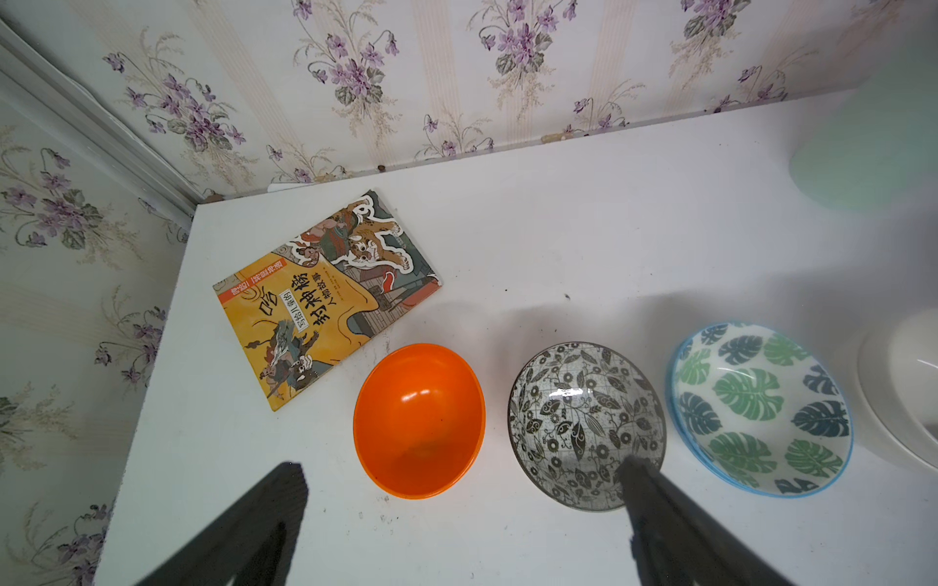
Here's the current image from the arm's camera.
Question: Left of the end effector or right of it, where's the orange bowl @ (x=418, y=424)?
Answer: left

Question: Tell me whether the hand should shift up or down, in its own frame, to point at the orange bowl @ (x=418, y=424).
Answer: down

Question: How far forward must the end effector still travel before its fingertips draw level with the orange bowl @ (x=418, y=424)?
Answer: 16.3 cm

